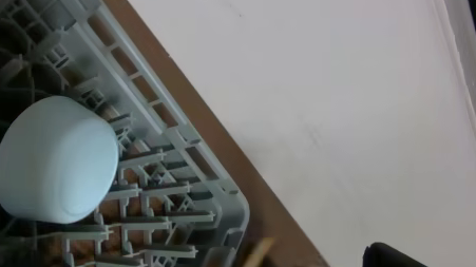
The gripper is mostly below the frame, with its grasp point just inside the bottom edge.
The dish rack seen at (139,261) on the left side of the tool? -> Yes
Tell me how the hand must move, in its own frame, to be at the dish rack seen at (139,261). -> Left: 59 millimeters, down: 191 millimeters, forward: 188 millimeters
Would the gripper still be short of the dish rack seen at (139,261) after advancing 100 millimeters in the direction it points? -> Yes
